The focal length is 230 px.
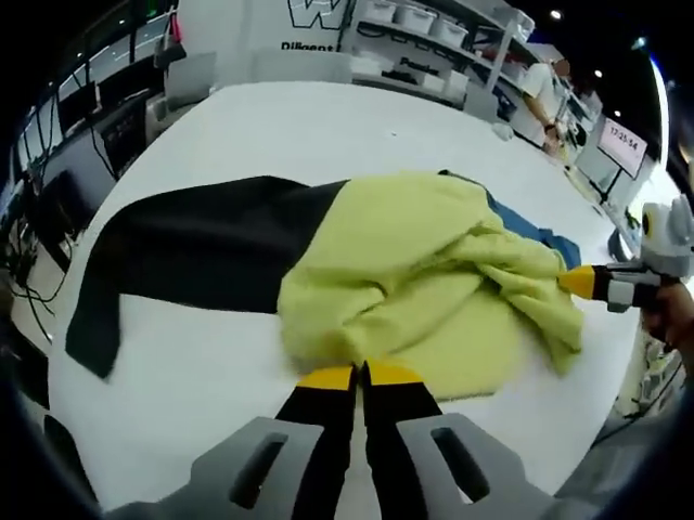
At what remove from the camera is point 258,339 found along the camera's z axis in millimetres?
135

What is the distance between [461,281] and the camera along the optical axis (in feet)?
0.546

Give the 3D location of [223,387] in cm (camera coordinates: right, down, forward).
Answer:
(-8.0, 7.9, 11.1)

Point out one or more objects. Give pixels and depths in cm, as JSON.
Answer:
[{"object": "garment", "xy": [402, 283], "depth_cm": 15.5}]

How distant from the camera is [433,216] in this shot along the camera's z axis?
17.4cm

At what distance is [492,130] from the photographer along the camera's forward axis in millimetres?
790

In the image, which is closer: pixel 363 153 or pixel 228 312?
pixel 228 312

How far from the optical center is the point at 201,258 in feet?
0.508

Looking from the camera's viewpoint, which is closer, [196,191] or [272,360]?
[272,360]

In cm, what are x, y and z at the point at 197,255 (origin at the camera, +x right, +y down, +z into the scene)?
(-12.4, -0.4, 15.5)

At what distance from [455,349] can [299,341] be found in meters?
0.107

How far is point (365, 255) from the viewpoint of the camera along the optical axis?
0.488 ft

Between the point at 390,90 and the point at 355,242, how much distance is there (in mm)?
2544

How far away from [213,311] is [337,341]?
0.094m

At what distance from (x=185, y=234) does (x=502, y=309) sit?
282 mm

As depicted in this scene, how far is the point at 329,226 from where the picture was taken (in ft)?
0.579

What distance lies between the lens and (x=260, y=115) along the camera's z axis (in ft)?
1.231

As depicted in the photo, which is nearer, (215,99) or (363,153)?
(363,153)
